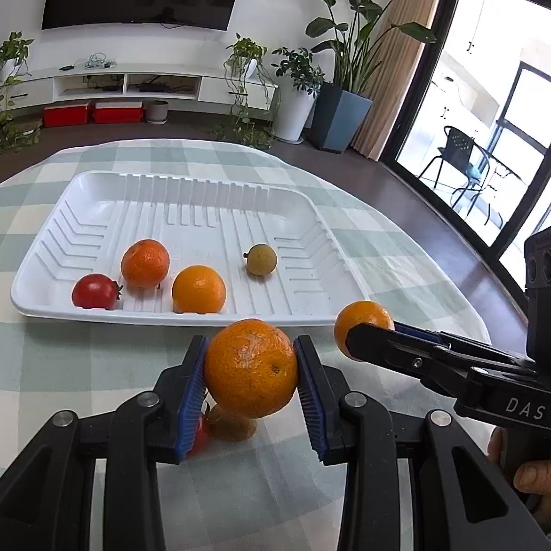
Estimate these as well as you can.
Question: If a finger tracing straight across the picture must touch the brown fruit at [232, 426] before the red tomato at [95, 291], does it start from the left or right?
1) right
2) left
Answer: 1

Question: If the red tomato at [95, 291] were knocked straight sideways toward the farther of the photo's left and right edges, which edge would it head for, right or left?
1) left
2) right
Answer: 2

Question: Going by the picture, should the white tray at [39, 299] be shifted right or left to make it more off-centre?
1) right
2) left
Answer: 2

